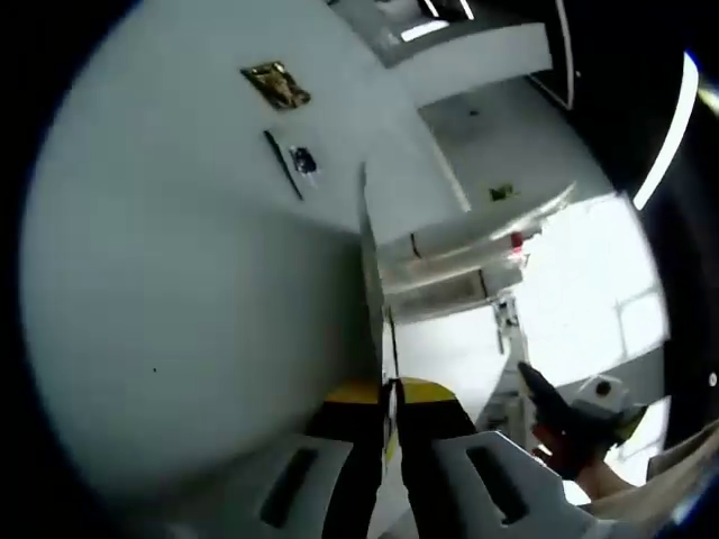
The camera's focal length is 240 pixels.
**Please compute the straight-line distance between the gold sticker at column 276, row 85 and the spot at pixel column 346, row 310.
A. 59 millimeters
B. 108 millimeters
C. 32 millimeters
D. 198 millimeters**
D.

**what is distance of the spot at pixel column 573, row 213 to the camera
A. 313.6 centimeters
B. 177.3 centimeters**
B.

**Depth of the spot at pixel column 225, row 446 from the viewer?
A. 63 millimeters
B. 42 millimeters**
A.

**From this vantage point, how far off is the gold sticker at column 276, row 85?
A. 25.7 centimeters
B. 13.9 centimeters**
B.

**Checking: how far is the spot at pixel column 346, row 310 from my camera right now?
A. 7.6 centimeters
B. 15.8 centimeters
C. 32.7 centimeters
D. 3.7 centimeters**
B.

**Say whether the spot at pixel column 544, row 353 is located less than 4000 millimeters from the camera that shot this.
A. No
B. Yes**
B.

